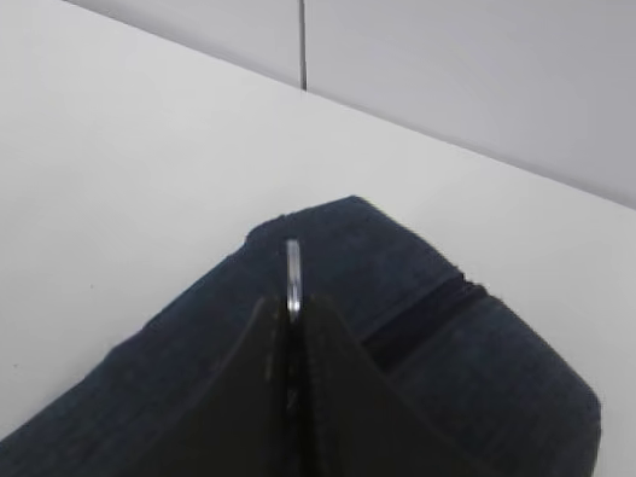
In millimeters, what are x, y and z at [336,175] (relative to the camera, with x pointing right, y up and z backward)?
(14, 47, -442)

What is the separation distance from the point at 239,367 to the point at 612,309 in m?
0.342

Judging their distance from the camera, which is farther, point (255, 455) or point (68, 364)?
point (68, 364)

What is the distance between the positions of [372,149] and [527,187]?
116 mm

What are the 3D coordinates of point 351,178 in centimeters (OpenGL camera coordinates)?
(2.5, 4.5, -44.0)

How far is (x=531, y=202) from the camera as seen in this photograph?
0.426 metres

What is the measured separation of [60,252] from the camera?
1.308ft

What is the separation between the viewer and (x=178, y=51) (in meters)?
0.536

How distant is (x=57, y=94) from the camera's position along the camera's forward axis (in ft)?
1.631

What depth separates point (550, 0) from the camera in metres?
0.343

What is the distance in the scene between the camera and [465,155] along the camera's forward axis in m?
0.455

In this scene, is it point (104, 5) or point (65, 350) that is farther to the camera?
point (104, 5)

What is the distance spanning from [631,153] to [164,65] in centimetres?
37.6

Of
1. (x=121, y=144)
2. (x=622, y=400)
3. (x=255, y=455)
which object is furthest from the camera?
(x=121, y=144)

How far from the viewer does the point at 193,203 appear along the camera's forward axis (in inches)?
16.71

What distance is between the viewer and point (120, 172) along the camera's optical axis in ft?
1.455

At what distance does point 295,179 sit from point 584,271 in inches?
8.03

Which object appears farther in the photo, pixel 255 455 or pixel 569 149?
pixel 569 149

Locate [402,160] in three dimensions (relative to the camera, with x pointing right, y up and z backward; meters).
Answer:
(0.064, 0.060, -0.452)

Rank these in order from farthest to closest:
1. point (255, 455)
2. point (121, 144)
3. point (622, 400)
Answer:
point (121, 144) > point (622, 400) > point (255, 455)

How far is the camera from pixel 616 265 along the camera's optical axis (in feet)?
1.290

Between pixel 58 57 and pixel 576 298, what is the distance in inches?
18.36

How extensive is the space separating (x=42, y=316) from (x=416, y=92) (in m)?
0.301
